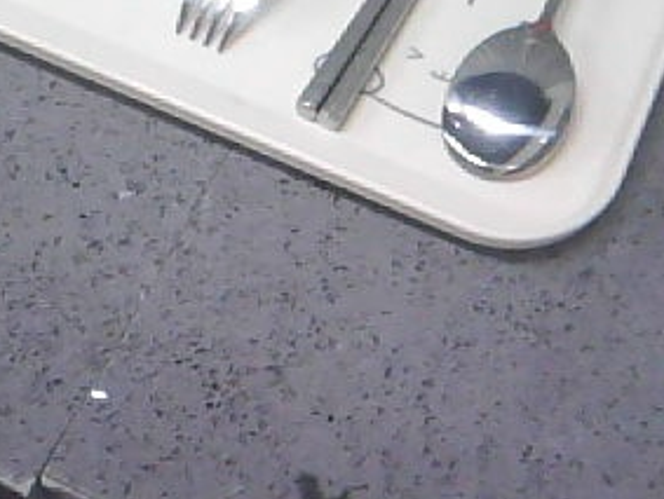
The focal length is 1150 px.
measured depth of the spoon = 338 mm
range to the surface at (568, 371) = 315 mm
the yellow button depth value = Not in this picture
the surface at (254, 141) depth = 330 mm
